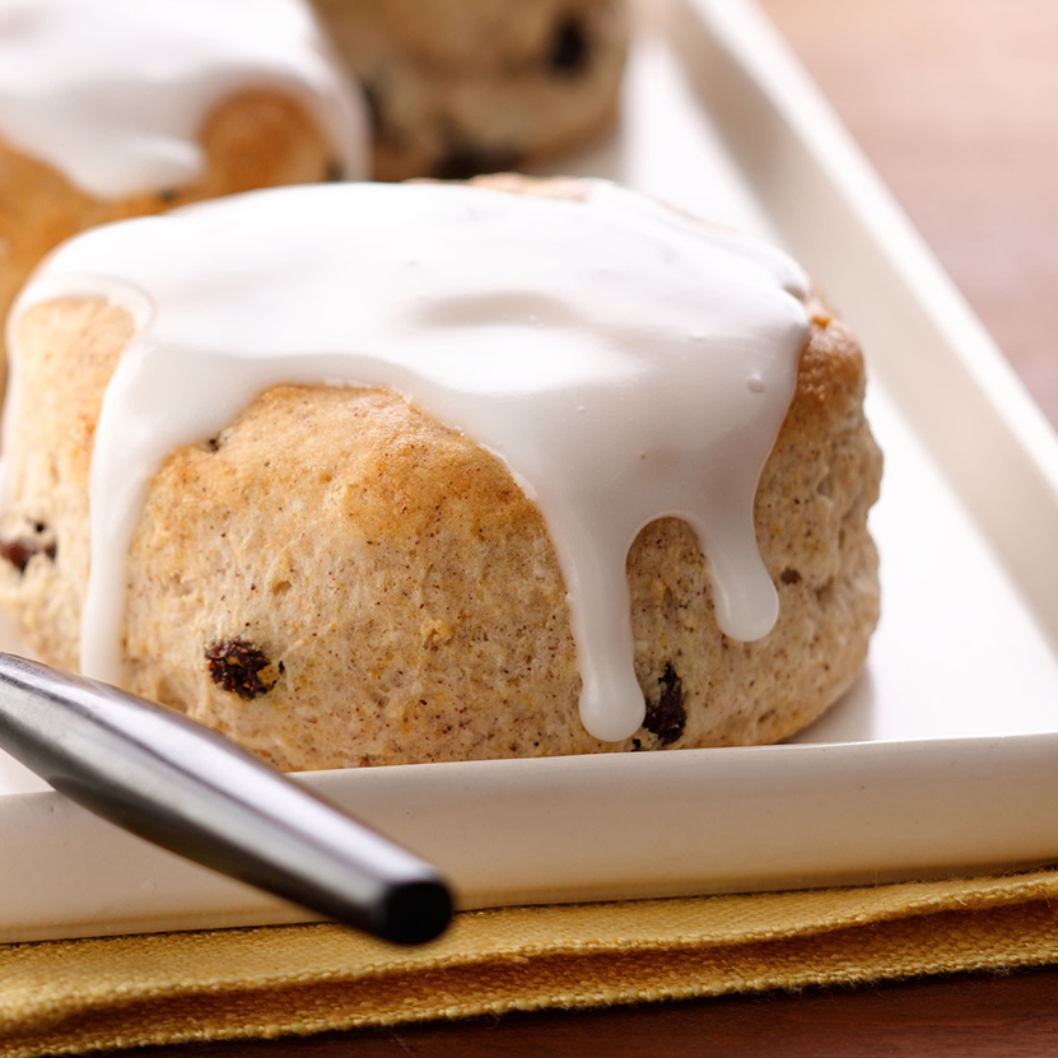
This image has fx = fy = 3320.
The overall length of the cinnamon-speckled dough at (416, 573) works out to 3 in.
The metal spoon at (22, 707) is at a depth of 11 in.
